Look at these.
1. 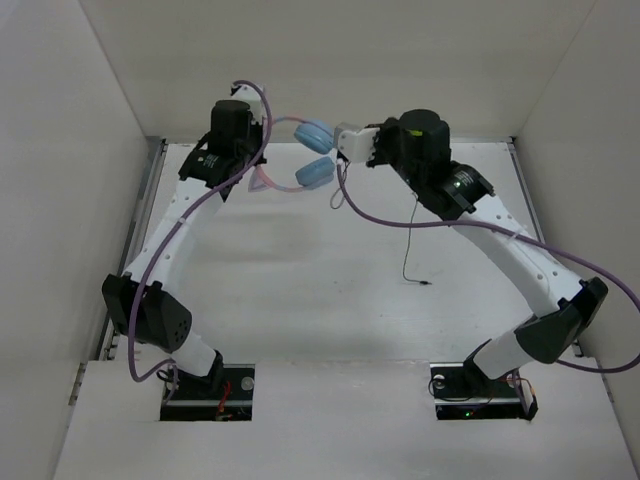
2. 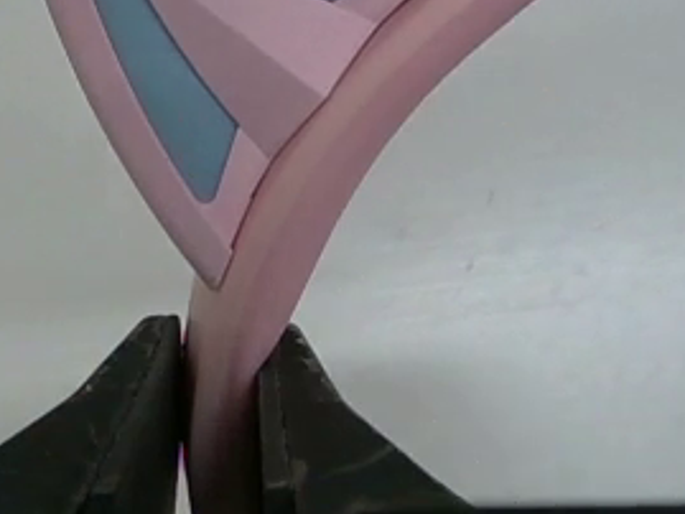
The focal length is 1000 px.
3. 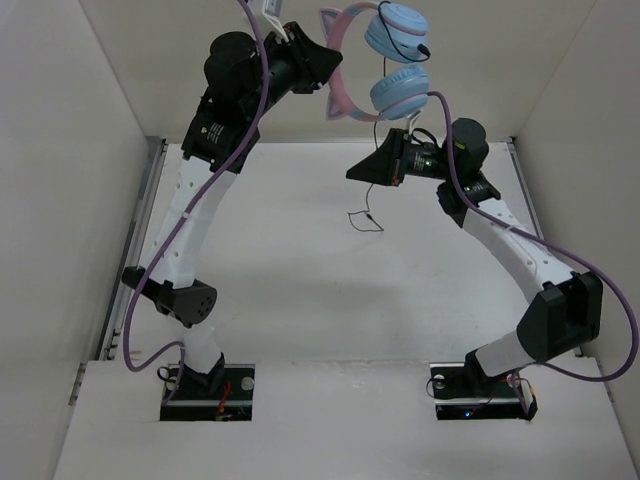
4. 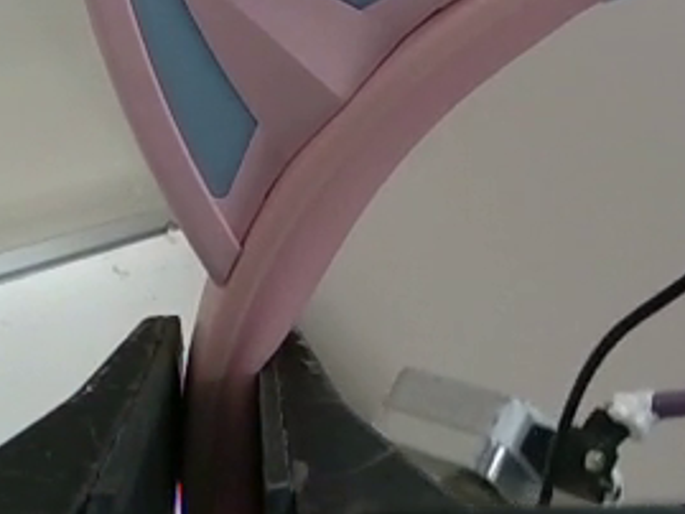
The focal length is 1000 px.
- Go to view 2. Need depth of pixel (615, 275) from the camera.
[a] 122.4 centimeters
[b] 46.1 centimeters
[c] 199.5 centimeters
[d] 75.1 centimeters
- b
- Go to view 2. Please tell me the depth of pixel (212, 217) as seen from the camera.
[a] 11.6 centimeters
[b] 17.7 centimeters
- a
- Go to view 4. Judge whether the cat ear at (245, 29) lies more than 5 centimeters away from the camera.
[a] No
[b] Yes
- b
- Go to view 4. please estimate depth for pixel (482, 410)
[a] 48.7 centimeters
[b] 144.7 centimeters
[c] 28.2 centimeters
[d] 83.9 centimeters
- c
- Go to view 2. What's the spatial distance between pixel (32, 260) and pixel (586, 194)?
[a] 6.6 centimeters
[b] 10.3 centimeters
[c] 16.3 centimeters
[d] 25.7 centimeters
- d
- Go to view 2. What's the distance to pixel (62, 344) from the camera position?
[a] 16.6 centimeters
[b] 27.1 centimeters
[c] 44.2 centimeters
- c
